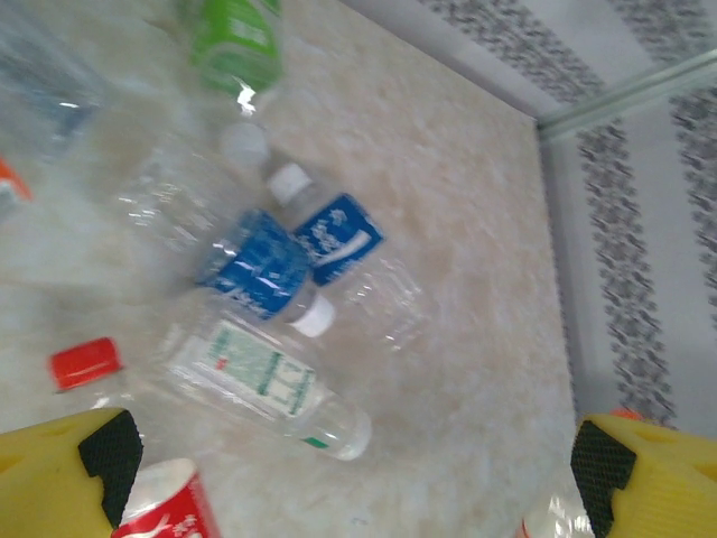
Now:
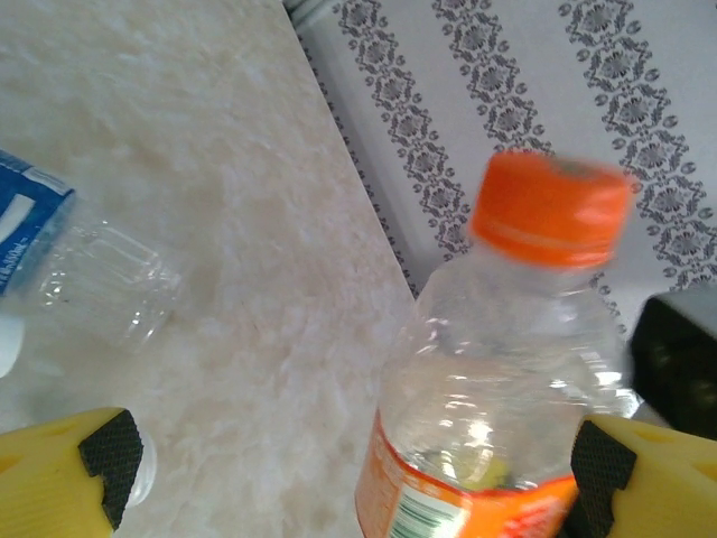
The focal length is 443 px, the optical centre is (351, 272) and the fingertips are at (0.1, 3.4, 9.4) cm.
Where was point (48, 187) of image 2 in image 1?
[375, 230]
